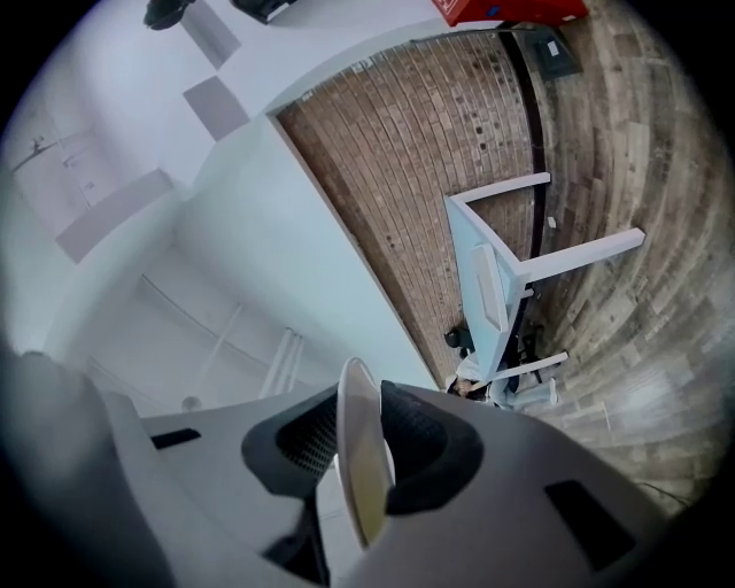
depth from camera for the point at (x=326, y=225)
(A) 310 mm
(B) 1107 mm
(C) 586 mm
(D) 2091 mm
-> B
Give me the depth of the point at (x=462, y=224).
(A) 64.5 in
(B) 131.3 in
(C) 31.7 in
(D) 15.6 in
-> C
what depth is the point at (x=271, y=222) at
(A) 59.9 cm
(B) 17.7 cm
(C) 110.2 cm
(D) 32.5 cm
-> C
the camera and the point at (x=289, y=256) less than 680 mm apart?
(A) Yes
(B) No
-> B
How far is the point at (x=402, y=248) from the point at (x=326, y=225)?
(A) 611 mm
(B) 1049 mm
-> A
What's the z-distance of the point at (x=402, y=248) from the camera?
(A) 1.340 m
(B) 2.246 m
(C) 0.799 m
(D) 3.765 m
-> A
